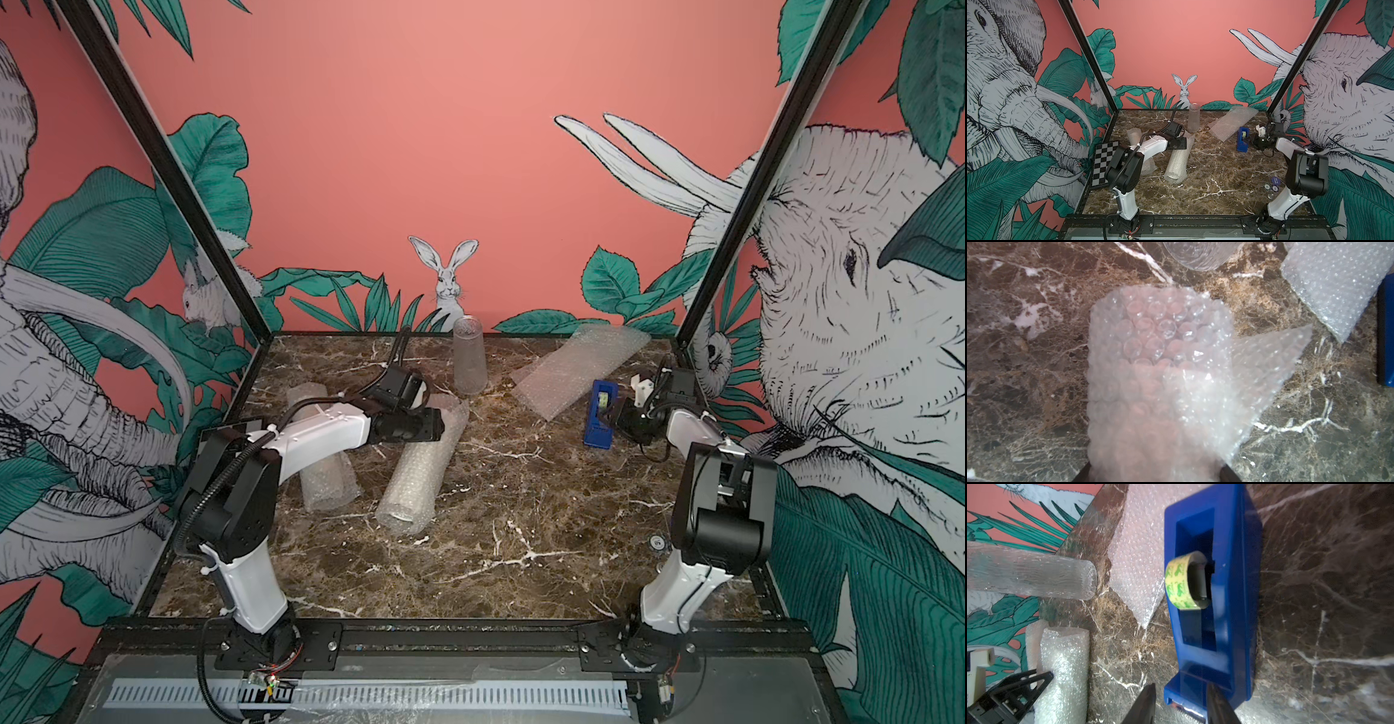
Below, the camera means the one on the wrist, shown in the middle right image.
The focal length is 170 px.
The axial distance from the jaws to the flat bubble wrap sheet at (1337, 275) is 17.8 centimetres.
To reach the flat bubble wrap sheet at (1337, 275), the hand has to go right.
